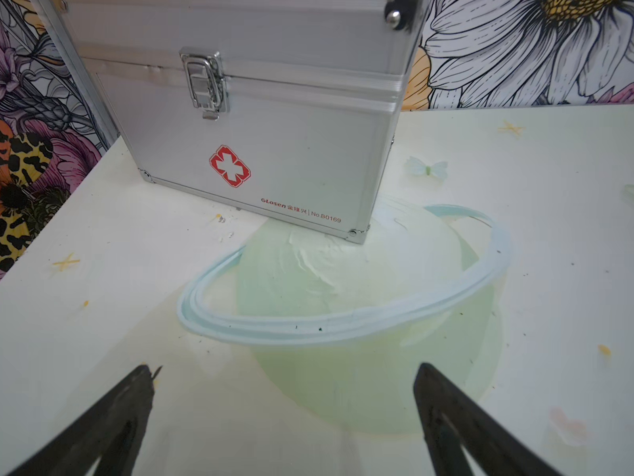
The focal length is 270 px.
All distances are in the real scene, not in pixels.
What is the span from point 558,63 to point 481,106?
0.096m

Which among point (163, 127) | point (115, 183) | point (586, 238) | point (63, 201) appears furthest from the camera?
point (63, 201)

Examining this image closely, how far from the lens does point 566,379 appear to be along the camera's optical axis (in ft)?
0.587

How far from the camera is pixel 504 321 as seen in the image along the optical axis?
0.199 metres

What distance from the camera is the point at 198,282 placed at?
205 mm

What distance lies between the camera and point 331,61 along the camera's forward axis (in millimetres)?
141

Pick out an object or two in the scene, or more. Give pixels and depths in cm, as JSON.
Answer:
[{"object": "silver case", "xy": [285, 143], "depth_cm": 18.4}]

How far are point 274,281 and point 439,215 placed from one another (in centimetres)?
16.4

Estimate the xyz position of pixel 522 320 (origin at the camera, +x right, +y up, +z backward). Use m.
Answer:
(0.138, -0.052, -0.201)

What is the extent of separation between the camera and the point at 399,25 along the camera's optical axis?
0.410ft

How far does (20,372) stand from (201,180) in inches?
7.11

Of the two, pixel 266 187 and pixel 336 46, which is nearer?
pixel 336 46

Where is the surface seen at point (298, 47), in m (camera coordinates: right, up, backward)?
(-0.010, 0.096, -0.141)

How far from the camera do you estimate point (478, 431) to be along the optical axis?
7.3 cm

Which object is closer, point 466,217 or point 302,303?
point 302,303

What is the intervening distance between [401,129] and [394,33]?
0.824 feet

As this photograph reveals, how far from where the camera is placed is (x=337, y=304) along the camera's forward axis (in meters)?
0.199

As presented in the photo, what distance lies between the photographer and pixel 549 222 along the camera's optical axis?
0.262 metres
